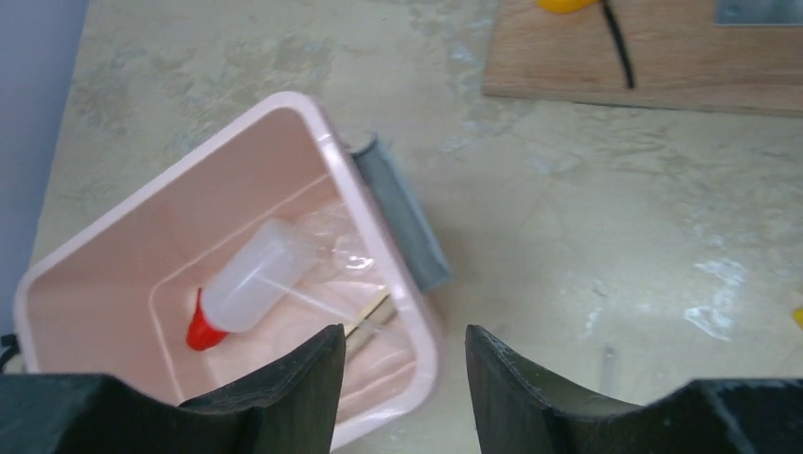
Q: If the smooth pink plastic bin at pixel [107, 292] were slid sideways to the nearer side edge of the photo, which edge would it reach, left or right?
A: left
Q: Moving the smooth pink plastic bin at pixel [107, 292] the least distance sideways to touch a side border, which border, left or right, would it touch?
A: left
